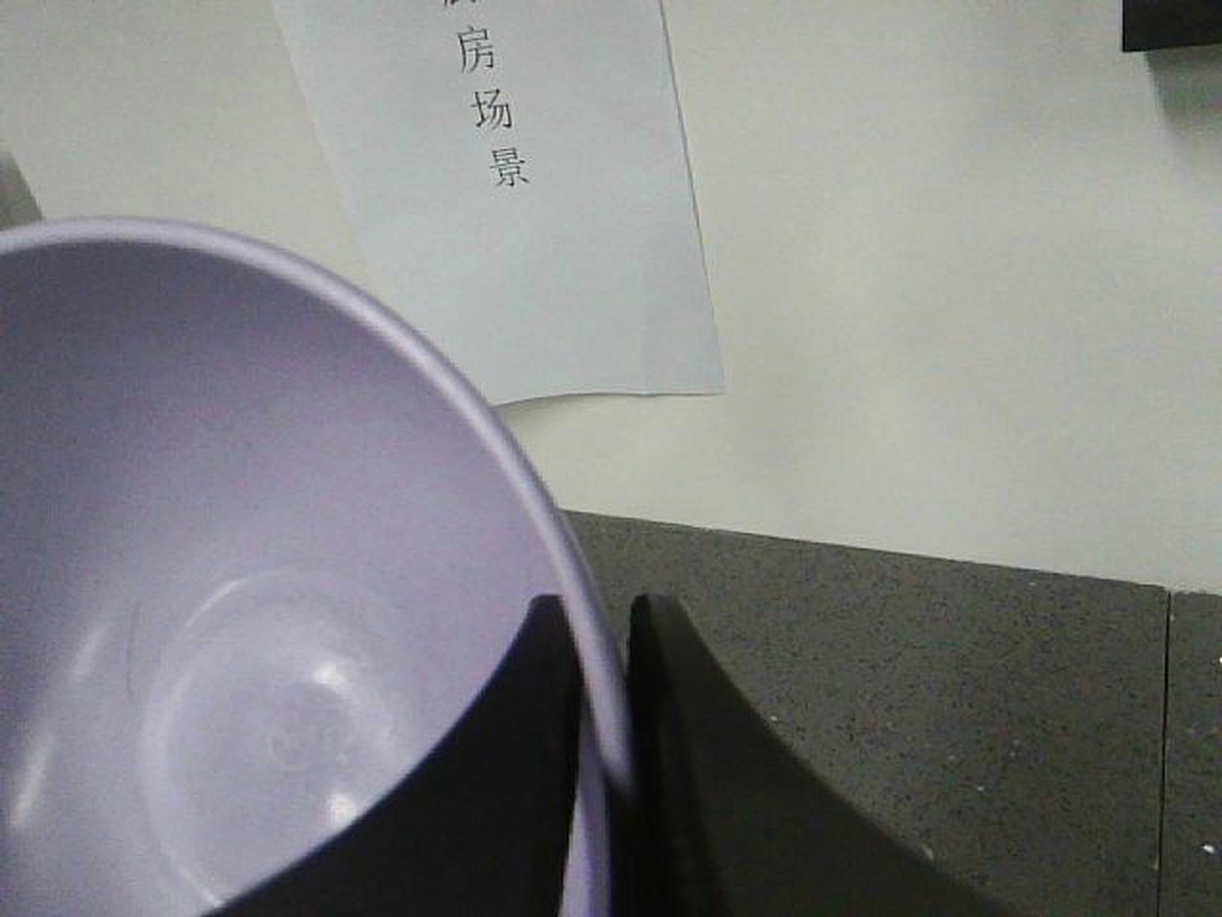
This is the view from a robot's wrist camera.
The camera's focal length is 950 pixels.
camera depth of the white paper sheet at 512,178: 0.549 m
